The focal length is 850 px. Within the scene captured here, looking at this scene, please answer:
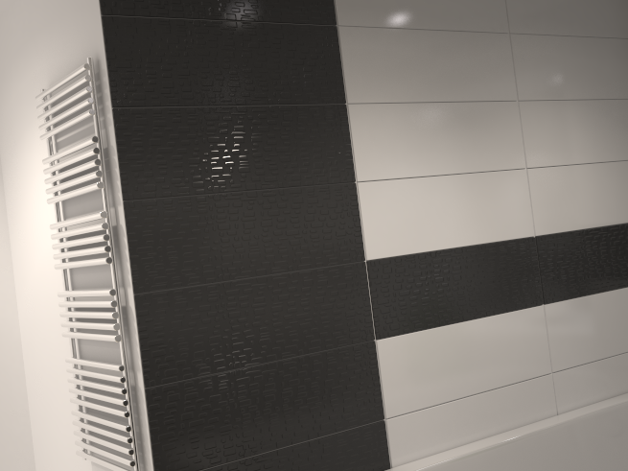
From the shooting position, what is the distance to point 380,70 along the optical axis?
3.12 m

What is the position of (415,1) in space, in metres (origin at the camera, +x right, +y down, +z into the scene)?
(0.38, -0.89, 3.25)

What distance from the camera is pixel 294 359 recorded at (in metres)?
2.81

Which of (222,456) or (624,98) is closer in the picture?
(222,456)

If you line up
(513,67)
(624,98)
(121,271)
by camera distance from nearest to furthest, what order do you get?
1. (121,271)
2. (513,67)
3. (624,98)

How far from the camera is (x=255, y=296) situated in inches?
108

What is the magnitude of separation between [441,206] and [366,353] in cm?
65

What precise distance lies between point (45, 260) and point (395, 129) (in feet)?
4.55

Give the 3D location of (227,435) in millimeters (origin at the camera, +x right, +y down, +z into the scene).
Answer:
(-269, 624, 2643)

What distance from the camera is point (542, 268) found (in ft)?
11.7

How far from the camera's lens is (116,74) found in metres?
2.51

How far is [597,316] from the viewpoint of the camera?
12.3 ft

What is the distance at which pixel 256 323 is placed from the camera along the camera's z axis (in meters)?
2.73

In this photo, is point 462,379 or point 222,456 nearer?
point 222,456

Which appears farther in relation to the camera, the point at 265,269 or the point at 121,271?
the point at 265,269

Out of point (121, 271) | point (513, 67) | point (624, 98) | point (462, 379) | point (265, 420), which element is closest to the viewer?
point (121, 271)

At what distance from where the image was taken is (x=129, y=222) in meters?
2.50

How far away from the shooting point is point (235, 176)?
2726 mm

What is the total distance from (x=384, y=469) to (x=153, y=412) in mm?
923

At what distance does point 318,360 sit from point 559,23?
190cm

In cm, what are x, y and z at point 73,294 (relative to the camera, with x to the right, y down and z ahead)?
(-79, 19, 275)

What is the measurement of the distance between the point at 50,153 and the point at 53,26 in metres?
0.43

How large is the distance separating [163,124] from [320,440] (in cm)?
116
